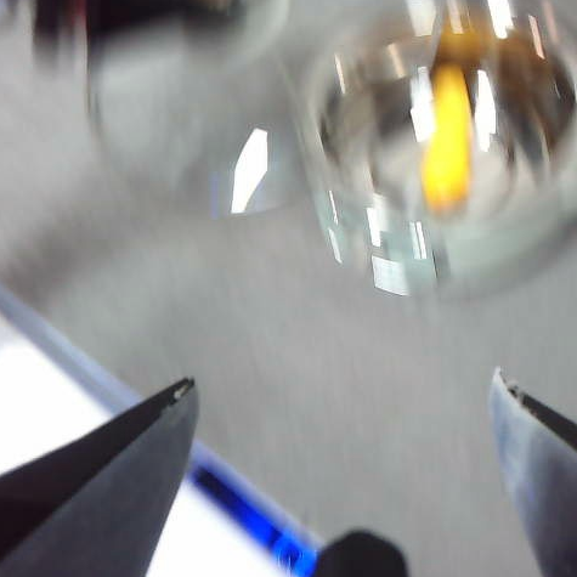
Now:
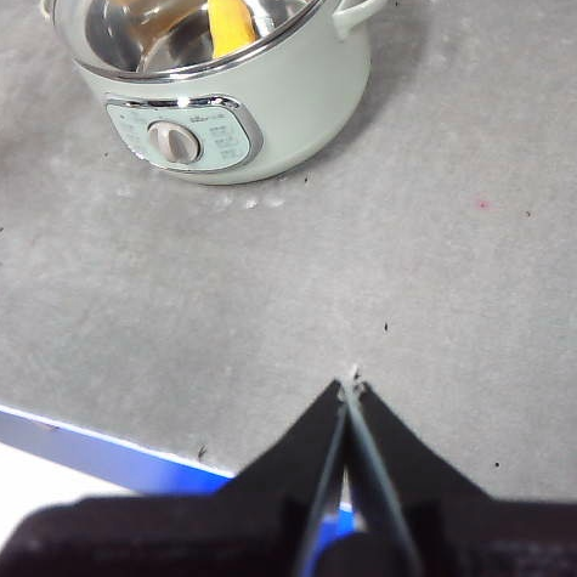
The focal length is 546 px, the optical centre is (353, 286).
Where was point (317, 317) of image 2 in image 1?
[449, 451]
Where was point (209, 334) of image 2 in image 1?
[346, 428]
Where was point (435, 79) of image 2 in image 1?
out of view
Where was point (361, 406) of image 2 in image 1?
on the gripper
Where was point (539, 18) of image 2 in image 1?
out of view
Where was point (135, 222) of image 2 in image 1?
[302, 286]
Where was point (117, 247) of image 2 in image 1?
[281, 305]
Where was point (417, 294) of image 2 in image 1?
hidden
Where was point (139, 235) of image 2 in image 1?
[303, 300]
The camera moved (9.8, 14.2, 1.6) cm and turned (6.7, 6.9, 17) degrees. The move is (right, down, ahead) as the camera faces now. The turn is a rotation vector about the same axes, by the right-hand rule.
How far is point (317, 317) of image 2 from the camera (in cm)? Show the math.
Same point in image 1: (449, 451)
Lens distortion: small
Without the rotation = (449, 451) rotated by (-6.7, -6.9, -17) degrees = (440, 492)
Shift in y = 492 - 317 = 175 px
Pixels from centre = 492 - 286 = 206 px
Depth = (focal length * move down - pixels from centre * move ahead) / shift = (546 * 14.2 - 206 * 1.6) / 175 = (7753.2 - 329.6) / 175 = 7423.6 / 175 = 42.4 cm
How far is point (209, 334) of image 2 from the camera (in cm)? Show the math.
Same point in image 1: (346, 428)
Lens distortion: small
Without the rotation = (346, 428) rotated by (-6.7, -6.9, -17) degrees = (333, 504)
Shift in y = 504 - 334 = 170 px
Pixels from centre = 504 - 286 = 218 px
Depth = (focal length * move down - pixels from centre * move ahead) / shift = (546 * 14.2 - 218 * 1.6) / 170 = (7753.2 - 348.8) / 170 = 7404.4 / 170 = 43.6 cm
